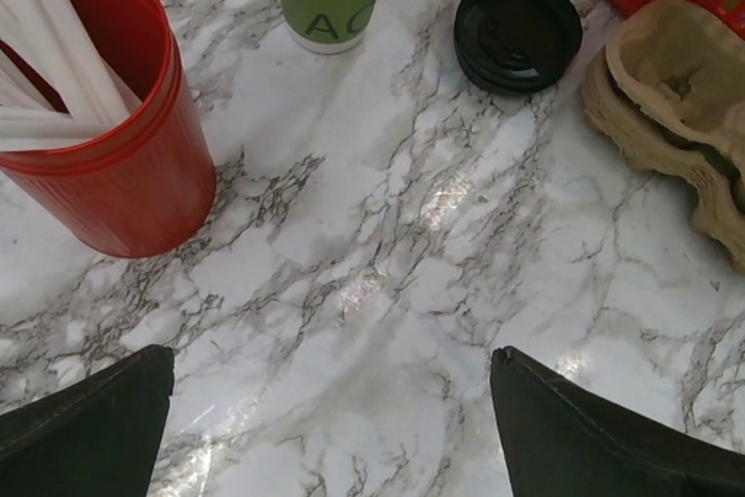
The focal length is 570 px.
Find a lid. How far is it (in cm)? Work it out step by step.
Pixel: (519, 26)
Edge pixels: (455, 32), (581, 32)
Size in the image = 581 - 455 = 126 px
Actual size: about 9.3 cm
Depth = focal length * actual size / size in the image = 570 * 9.3 / 126 = 42.1 cm
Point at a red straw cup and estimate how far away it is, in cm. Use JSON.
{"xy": [132, 191], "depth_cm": 28.5}
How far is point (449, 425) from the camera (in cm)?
37.3
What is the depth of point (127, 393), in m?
0.12
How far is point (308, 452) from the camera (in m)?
0.36
